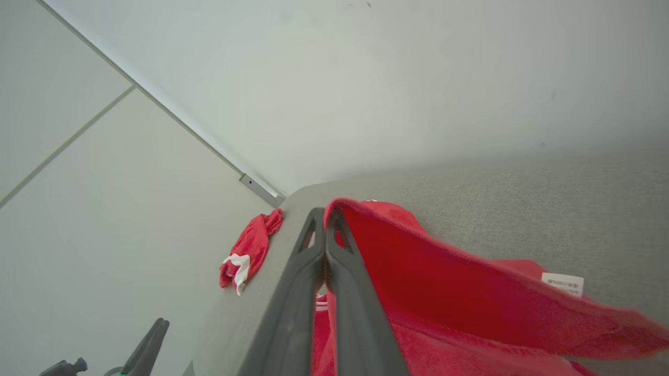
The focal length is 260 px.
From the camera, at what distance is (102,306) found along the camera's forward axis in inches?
28.38

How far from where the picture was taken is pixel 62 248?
683 mm

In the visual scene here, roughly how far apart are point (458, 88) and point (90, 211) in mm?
981

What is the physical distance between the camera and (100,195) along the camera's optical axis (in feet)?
2.39

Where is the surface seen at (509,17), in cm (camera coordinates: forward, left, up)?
(28.9, -20.8, 22.7)

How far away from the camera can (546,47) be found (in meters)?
0.30

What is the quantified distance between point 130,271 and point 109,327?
6.92 inches

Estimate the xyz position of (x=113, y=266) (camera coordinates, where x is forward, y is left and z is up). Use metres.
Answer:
(0.736, 0.662, -0.178)

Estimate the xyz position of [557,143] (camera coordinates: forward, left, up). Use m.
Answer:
(0.370, -0.337, 0.097)

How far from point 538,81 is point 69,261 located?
1141 millimetres

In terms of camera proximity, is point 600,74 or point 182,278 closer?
point 600,74

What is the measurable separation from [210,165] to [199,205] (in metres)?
0.15

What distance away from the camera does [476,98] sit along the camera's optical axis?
37.5 centimetres

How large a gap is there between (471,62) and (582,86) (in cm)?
13.9

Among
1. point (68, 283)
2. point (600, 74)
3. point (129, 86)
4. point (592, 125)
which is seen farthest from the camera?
point (129, 86)

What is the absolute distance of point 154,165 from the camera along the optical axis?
0.81 meters

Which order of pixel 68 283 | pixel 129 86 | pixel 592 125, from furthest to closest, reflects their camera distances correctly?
pixel 129 86 > pixel 68 283 > pixel 592 125

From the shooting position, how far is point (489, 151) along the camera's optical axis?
433 mm

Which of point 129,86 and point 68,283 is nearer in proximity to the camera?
point 68,283

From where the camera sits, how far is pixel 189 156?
2.843 ft

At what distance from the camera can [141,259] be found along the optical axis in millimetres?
774

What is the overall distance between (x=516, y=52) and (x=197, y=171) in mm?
914
